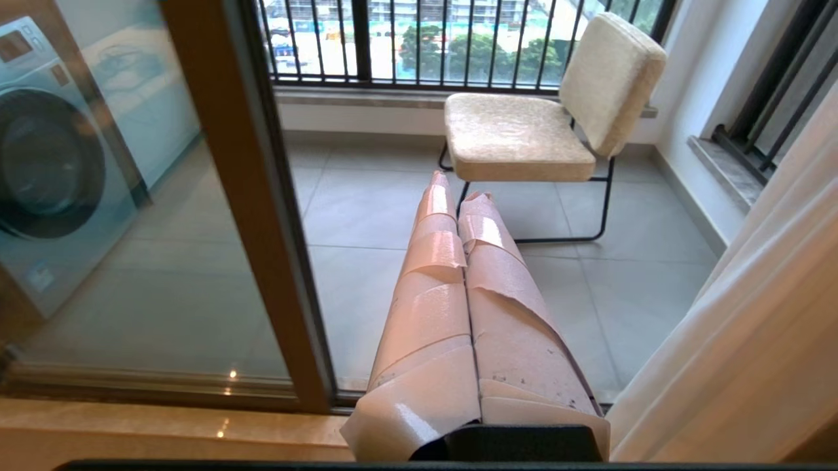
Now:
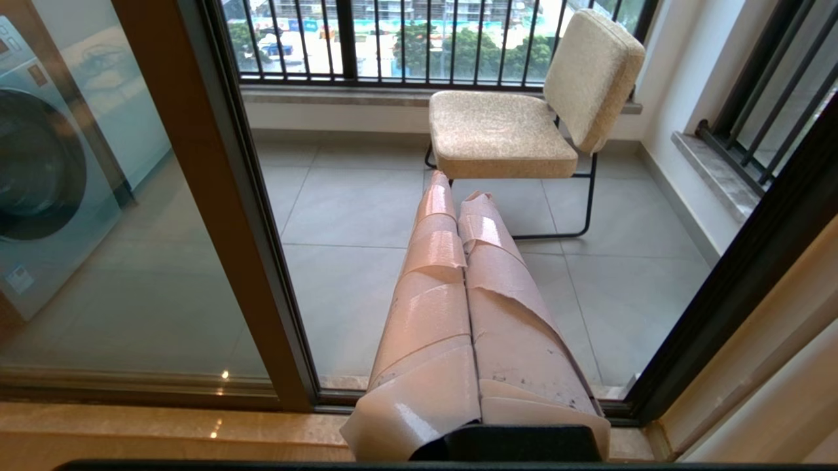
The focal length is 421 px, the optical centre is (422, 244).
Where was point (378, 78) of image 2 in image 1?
[392, 80]
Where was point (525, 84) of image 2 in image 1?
[539, 87]
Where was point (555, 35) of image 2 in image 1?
[571, 38]
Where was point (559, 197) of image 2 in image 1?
[574, 201]
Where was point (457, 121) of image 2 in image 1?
[473, 123]
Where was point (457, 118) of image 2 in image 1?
[474, 120]
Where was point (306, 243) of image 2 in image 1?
[322, 244]
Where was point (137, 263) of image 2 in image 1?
[154, 263]
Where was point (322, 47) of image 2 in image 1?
[336, 48]
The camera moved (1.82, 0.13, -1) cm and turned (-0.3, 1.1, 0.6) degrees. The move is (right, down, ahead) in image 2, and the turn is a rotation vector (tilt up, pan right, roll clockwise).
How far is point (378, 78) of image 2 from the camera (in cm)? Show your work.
Match in image 1: (392, 80)
Lens distortion: small
Corrected for the turn = (392, 80) rotated by (0.3, -1.1, -0.6) degrees = (382, 78)
Disparity in x = 382 - 378 = 4 px, too small to triangulate
Depth: about 227.9 cm
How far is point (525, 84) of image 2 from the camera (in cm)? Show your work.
Match in image 1: (539, 87)
Lens distortion: small
Corrected for the turn = (539, 87) rotated by (0.3, -1.1, -0.6) degrees = (529, 84)
Disparity in x = 529 - 525 = 4 px, too small to triangulate
Depth: about 223.1 cm
